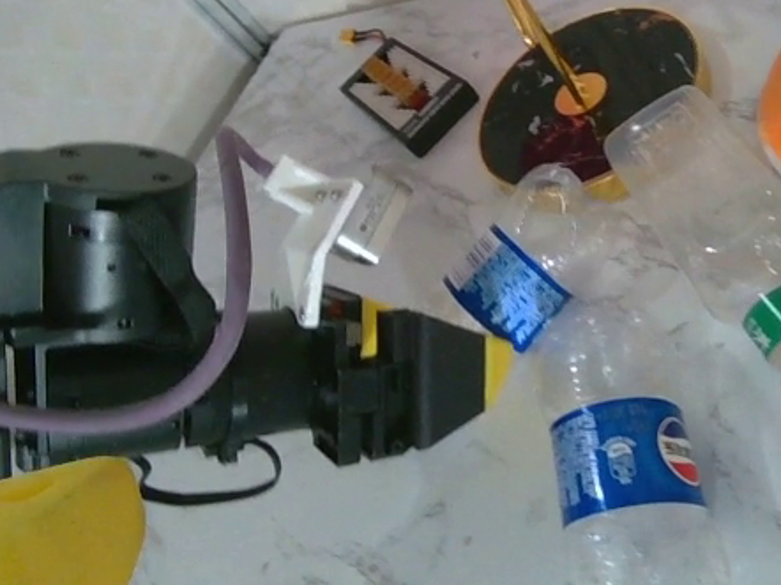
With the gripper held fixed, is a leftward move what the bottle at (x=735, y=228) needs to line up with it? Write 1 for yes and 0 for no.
1
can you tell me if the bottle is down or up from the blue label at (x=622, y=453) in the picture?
up
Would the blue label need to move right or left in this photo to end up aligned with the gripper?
left
